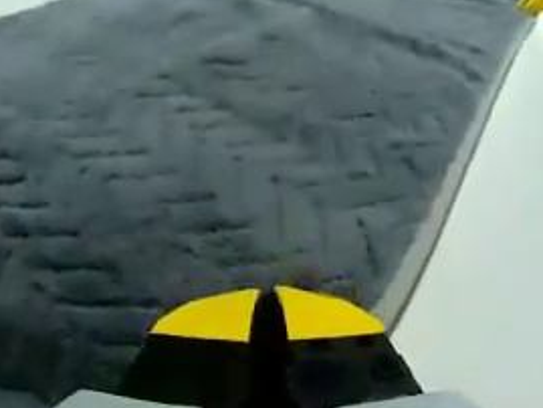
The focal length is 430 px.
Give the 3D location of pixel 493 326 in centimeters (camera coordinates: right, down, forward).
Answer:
(7.5, 4.6, 13.0)

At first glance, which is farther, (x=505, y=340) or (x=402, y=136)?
(x=402, y=136)

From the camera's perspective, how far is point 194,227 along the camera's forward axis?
153mm

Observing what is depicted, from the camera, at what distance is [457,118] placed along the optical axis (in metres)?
0.223

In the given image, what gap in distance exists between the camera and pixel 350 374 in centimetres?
8.2

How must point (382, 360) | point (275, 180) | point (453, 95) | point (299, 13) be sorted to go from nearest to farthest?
point (382, 360)
point (275, 180)
point (453, 95)
point (299, 13)

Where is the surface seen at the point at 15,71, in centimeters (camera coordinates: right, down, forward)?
(-15.1, -7.0, 21.0)

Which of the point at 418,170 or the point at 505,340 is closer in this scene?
the point at 505,340

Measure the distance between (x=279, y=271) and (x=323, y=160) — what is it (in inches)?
2.54

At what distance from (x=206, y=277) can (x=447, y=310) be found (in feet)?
0.264

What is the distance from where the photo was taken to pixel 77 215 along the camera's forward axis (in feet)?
0.489

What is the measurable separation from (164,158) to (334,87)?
0.362 feet

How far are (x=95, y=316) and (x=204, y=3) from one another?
272 millimetres

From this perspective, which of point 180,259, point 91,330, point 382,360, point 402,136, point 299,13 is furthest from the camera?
point 299,13

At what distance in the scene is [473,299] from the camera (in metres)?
0.138

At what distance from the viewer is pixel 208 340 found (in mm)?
92

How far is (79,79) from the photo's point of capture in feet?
0.689

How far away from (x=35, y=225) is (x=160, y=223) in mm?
48

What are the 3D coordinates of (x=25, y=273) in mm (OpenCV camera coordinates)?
(-81, 28, 127)

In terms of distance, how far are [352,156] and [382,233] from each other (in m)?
0.046

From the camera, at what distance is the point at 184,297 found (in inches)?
5.15

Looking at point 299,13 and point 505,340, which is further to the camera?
point 299,13

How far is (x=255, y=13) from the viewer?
297 mm
